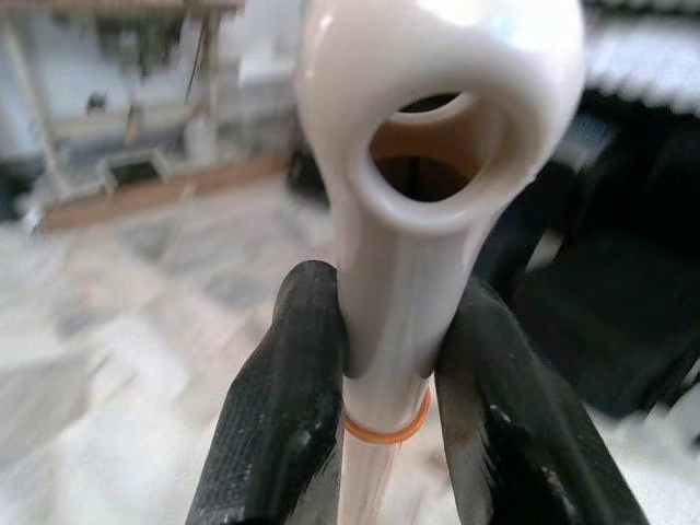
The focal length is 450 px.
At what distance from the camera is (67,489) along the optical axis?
2.825 ft

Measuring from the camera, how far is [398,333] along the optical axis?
0.075 m

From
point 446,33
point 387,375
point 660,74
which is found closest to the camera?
point 446,33

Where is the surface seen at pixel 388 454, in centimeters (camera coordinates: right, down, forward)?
(0.9, 5.2, 11.9)

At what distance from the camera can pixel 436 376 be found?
8.8cm

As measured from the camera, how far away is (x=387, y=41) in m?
0.062

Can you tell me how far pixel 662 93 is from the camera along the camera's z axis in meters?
1.133

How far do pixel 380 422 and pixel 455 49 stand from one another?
7.8 centimetres

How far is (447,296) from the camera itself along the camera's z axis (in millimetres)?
71

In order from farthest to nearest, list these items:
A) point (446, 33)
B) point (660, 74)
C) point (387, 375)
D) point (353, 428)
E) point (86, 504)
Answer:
point (660, 74) → point (86, 504) → point (353, 428) → point (387, 375) → point (446, 33)

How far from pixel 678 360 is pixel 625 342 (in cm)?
14.9

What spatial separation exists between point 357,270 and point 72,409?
1151 mm

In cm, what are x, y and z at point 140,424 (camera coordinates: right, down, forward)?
(-46.7, 35.6, 96.1)

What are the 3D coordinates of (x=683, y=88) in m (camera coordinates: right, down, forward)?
(0.804, -0.425, 1.105)

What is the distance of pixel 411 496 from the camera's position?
2.883ft

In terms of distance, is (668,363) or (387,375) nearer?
(387,375)

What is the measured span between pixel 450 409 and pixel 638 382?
106.3 centimetres

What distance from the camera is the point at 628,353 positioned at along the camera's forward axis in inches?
35.86

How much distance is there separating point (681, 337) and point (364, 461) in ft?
3.601

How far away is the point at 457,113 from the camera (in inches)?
2.66

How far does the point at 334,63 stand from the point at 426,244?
1.19 inches

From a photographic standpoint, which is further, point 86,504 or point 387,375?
point 86,504

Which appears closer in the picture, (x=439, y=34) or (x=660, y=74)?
(x=439, y=34)
